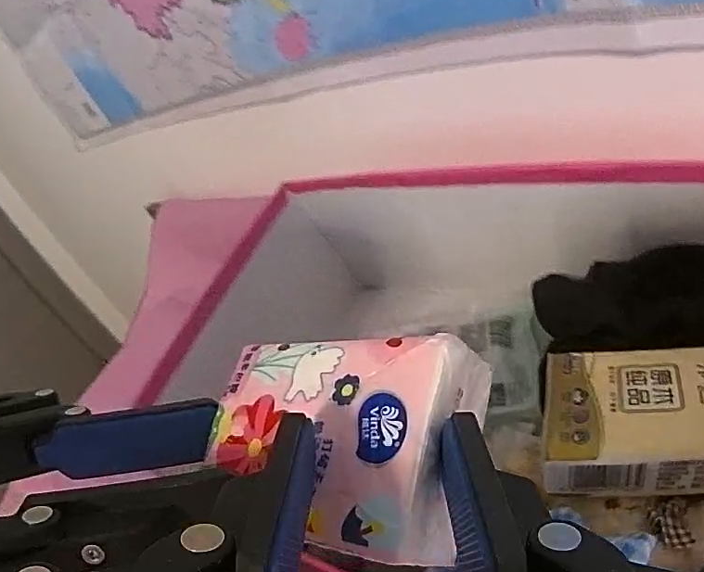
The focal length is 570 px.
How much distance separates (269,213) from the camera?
318mm

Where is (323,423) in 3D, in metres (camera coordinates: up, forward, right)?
(-0.033, 0.135, -0.007)

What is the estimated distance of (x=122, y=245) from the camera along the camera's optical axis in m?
0.932

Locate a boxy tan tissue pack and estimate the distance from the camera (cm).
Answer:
[646,418], 16.2 cm

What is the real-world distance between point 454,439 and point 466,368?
0.026m

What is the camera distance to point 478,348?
0.283m

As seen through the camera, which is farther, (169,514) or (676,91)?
(676,91)

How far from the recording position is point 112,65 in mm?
475

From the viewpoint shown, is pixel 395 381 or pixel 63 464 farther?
pixel 63 464

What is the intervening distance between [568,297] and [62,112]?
0.662 meters

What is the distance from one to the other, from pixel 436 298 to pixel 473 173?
107 mm

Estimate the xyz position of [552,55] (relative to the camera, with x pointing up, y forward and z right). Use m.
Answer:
(0.103, 0.228, 0.088)

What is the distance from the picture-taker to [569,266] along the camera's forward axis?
0.259 m

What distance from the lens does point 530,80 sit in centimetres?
24.7

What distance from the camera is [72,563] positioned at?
9.6 cm

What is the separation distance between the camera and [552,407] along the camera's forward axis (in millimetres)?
180

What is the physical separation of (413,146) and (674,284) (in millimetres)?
178

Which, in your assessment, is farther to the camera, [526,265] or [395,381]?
[526,265]
